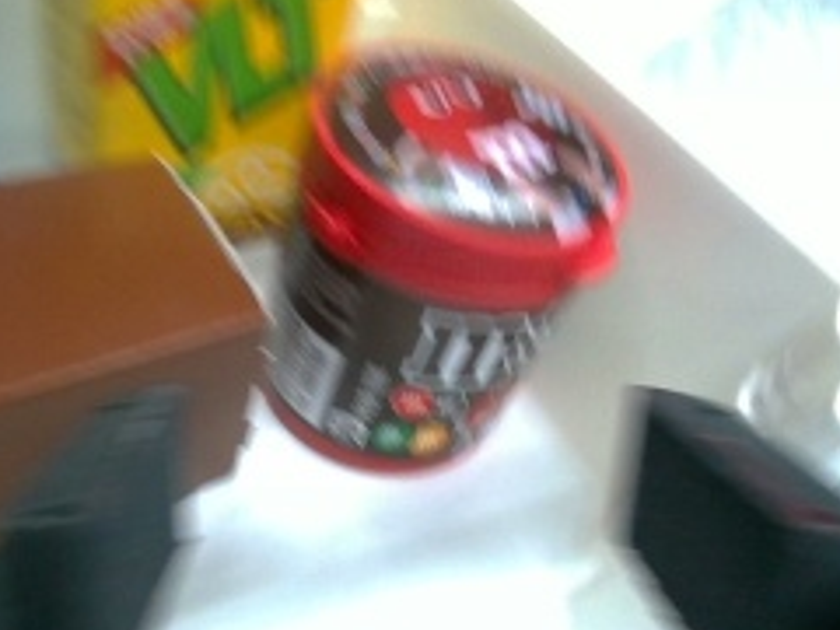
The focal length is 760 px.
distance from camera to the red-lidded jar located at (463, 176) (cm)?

13.7 cm.

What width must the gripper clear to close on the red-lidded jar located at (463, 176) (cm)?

5.5 cm.

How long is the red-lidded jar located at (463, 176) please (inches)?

3.5 in.

